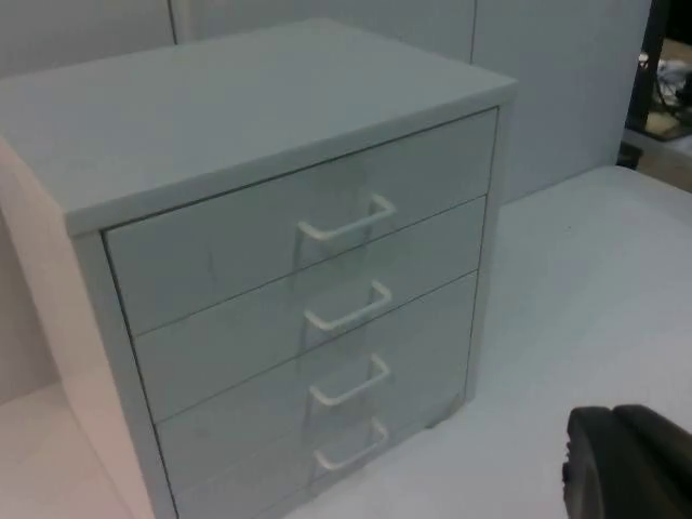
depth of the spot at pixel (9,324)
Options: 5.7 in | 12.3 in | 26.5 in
26.5 in
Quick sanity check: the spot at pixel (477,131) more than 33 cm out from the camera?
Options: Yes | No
Yes
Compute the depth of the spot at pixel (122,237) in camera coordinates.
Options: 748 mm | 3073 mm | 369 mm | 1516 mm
369 mm
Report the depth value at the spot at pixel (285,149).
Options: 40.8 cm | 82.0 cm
40.8 cm
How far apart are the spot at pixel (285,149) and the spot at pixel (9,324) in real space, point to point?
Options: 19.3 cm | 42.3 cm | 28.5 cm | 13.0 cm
42.3 cm
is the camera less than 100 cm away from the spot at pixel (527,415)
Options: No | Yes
Yes
